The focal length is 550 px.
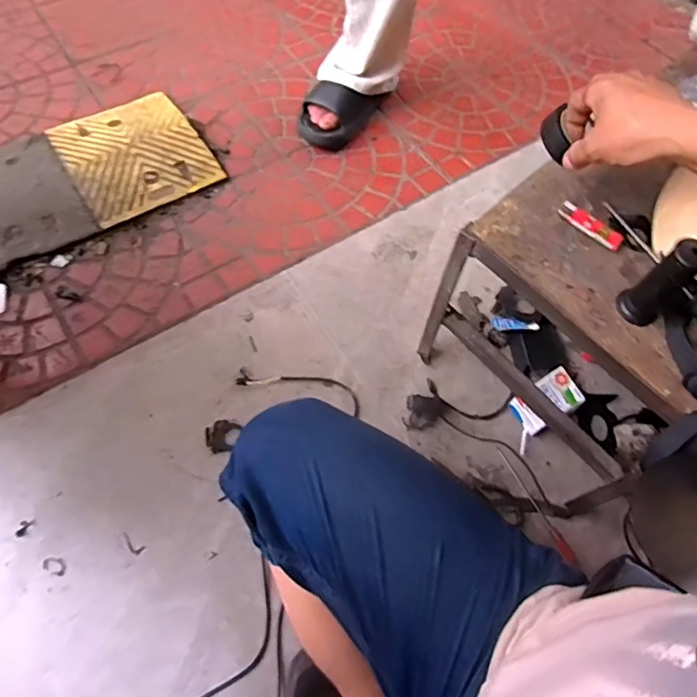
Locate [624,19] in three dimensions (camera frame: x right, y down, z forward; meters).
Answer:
(0.736, -0.875, 1.368)

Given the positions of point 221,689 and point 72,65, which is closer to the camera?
point 221,689

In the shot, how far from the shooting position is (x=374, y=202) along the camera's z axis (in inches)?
42.02

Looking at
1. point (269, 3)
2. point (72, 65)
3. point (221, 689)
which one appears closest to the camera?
point (221, 689)

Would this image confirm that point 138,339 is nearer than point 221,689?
No

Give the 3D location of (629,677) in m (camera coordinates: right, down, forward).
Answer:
(0.152, 0.177, 0.294)

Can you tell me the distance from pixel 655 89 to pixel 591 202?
0.19 m

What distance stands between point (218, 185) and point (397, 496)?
2.599 feet

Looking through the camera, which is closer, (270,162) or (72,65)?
(270,162)

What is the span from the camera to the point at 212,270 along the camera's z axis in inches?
39.59

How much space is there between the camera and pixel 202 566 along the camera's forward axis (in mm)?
813

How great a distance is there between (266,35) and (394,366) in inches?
36.09

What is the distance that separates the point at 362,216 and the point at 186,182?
1.130 feet

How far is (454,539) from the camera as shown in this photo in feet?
1.74

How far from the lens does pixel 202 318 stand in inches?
37.05

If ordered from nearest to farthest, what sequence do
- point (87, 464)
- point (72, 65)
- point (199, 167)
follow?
point (87, 464), point (199, 167), point (72, 65)

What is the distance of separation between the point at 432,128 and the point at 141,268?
665 millimetres

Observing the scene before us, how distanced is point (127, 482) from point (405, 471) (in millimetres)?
479

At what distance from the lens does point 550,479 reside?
0.88 metres

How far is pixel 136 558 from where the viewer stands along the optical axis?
0.81 metres

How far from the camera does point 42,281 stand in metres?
0.99

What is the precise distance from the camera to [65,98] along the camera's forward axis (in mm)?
1201

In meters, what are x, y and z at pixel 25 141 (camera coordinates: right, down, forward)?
(-0.618, -0.401, 1.109)
